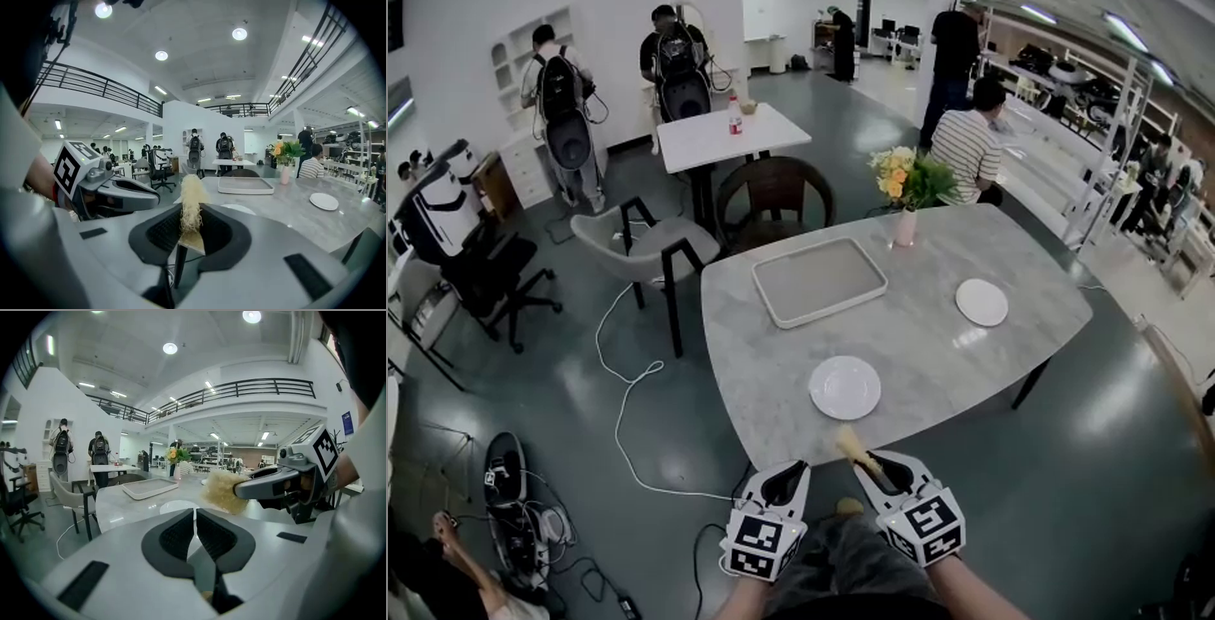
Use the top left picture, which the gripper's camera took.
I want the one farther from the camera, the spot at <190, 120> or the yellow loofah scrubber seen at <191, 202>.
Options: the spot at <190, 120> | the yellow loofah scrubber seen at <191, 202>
the spot at <190, 120>

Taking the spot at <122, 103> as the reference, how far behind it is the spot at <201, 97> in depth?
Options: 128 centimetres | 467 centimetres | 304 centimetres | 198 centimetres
304 centimetres

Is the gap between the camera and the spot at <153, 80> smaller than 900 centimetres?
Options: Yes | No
Yes

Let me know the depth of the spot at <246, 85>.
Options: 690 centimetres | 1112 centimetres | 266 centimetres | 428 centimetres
428 centimetres

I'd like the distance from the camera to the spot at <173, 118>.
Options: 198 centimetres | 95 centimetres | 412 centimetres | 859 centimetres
412 centimetres

